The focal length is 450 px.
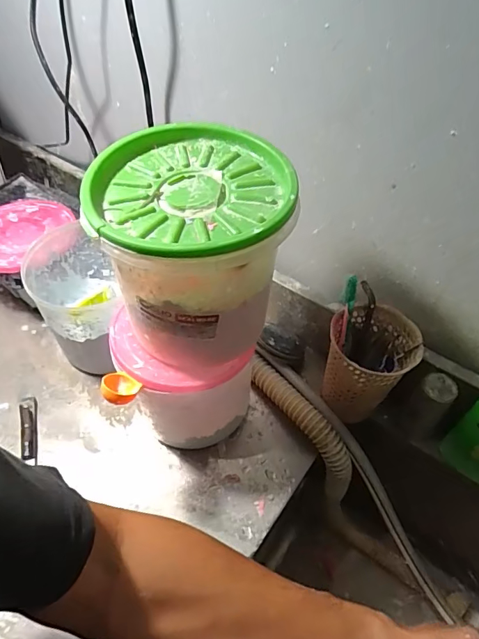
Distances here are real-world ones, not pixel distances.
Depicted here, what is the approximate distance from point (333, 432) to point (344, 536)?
0.975ft

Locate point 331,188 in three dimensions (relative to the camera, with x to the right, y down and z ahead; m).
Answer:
(0.102, -0.146, 0.499)

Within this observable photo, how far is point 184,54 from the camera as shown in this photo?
49.9 centimetres

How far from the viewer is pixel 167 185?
0.38 meters

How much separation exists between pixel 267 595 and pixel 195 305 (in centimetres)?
23.1

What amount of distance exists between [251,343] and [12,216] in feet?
1.53

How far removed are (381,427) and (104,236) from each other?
1.462 ft

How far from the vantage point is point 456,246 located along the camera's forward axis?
1.522 feet

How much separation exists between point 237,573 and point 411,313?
35.9cm

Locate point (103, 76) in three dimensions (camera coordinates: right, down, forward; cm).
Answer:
(-24.4, -43.7, 80.6)

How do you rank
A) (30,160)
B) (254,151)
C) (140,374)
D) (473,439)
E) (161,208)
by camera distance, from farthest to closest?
(30,160) → (473,439) → (140,374) → (254,151) → (161,208)

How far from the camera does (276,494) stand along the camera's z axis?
1.749ft

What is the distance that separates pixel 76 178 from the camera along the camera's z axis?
0.76 meters

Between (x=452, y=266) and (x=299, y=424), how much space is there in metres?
0.26

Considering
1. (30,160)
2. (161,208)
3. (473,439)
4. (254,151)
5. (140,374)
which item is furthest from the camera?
(30,160)

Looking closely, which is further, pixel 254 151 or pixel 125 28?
pixel 125 28

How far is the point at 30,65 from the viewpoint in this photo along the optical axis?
0.61 m

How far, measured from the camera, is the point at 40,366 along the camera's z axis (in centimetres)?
64.3

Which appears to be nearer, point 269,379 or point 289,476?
point 289,476

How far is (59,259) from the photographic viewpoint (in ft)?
2.04

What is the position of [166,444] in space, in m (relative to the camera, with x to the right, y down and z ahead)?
(-0.092, 0.159, 0.570)

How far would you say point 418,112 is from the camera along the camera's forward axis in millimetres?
398

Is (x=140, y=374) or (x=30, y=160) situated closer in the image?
(x=140, y=374)
